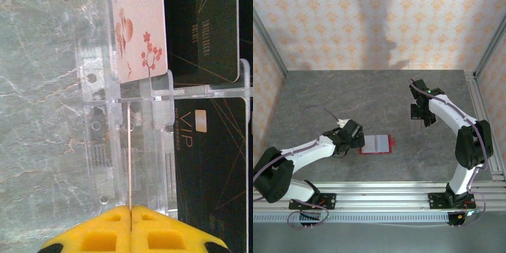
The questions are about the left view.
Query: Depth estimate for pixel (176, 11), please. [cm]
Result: 10.1 cm
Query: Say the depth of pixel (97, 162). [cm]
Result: 18.8 cm
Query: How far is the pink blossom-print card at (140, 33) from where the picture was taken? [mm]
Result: 124 mm
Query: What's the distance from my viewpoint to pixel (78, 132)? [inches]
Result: 7.3 in
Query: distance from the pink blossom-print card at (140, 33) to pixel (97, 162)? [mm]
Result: 107 mm
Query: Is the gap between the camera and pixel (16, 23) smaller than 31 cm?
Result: Yes
